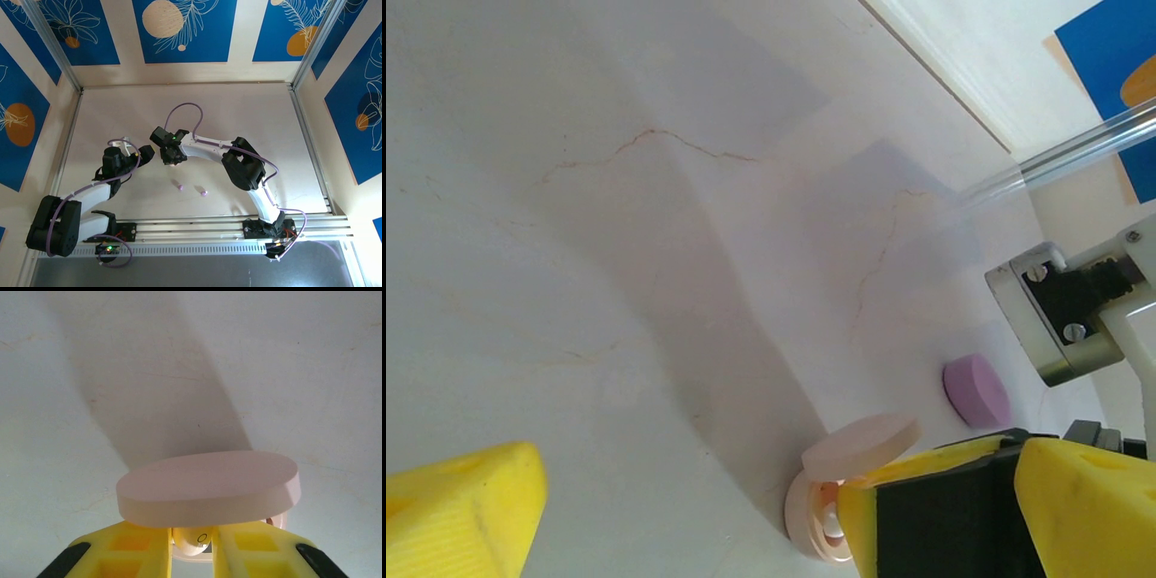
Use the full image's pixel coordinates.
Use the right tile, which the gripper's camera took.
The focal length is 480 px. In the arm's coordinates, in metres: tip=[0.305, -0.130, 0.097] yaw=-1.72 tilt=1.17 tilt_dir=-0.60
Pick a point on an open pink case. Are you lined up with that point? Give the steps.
Open pink case: at (806, 527)
Going straight down, the gripper lands at: (587, 498)
Gap right in the picture ≈ 0.085 m
Gap up in the picture ≈ -0.005 m
Picture right, in the arm's axes = (cos(yaw), sin(yaw)) = (cos(-1.72), sin(-1.72)) = (-0.149, -0.989)
Picture up, in the arm's axes = (-sin(yaw), cos(yaw)) = (0.989, -0.149)
Move = gap right × picture right + gap up × picture up = 0.085 × (-0.149, -0.989) + (-0.005) × (0.989, -0.149) = (-0.018, -0.083) m
New position = tip + move = (0.305, -0.130) + (-0.018, -0.083) = (0.287, -0.213) m
Length of the move = √((-0.018)² + (-0.083)²) = 0.085 m
Lined up (within 0.02 m)? 0.085 ≥ 0.02, so no
